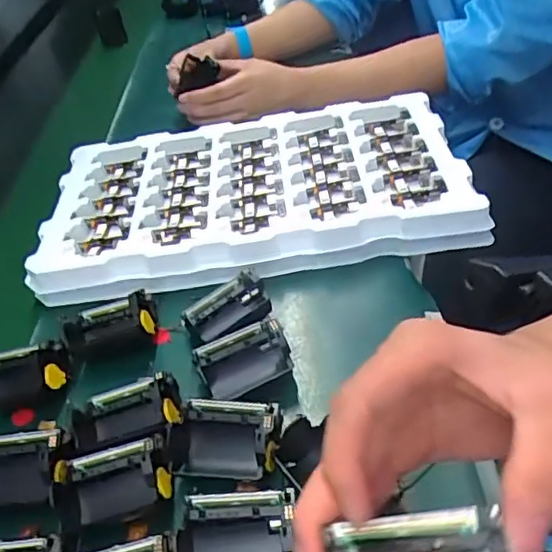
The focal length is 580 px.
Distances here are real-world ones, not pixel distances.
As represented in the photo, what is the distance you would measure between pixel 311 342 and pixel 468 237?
0.178 m

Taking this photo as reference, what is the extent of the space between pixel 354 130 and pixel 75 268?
32.8 cm

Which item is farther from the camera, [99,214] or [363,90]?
[363,90]

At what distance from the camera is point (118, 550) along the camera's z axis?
34.7cm

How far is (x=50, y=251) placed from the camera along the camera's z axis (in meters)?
0.562

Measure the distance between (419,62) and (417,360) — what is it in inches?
25.43

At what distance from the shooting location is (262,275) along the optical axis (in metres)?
0.545

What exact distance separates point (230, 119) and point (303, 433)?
466mm

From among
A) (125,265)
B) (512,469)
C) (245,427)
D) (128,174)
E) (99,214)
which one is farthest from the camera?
(128,174)

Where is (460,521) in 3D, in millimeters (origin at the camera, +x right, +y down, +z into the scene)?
(70, 93, 221)

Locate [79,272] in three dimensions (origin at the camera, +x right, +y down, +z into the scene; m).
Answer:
(-0.183, -0.003, 0.545)

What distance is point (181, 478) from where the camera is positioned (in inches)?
15.33

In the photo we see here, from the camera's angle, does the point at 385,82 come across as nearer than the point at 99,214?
No

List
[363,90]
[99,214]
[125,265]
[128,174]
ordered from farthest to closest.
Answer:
[363,90], [128,174], [99,214], [125,265]

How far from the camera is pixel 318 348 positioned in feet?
1.552

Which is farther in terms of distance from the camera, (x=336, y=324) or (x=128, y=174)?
(x=128, y=174)

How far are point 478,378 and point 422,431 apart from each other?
0.044m

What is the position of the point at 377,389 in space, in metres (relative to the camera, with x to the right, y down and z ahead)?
(0.039, 0.044, 0.226)

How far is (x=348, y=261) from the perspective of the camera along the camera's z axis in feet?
1.765

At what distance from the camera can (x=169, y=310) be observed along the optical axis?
558mm

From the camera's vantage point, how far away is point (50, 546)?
1.142 ft

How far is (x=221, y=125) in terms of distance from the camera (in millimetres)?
705

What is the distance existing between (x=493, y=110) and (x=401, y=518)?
0.757m
